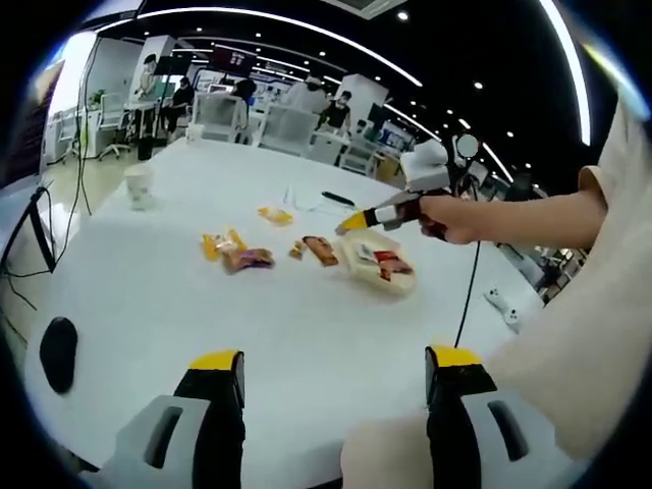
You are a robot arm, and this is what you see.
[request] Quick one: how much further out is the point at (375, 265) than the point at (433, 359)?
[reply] Close to 0.38 m.
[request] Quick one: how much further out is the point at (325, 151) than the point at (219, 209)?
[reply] Close to 2.35 m.
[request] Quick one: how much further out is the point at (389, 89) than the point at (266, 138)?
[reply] Close to 2.99 m.
